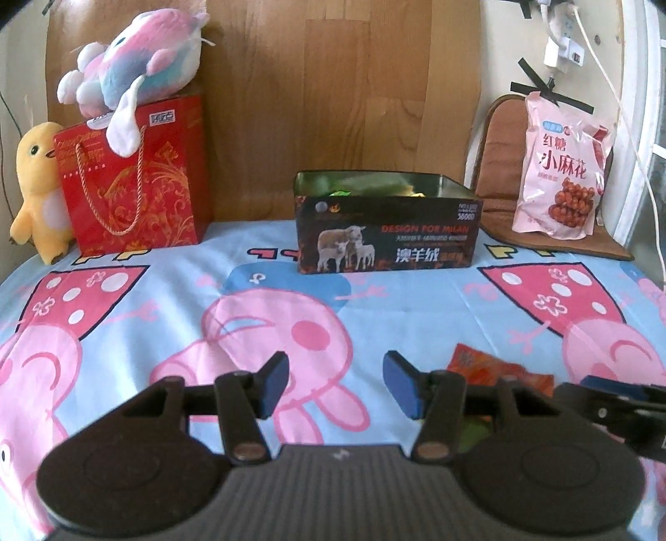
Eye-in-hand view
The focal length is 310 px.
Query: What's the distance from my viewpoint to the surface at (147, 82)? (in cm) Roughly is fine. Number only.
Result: 23
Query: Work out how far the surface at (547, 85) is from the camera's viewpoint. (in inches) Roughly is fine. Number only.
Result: 15
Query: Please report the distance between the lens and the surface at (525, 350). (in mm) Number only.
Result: 229
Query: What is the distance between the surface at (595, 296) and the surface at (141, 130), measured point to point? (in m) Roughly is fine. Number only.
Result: 0.58
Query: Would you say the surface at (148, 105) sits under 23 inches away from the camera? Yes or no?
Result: yes
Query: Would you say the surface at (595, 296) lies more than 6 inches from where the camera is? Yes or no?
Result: yes
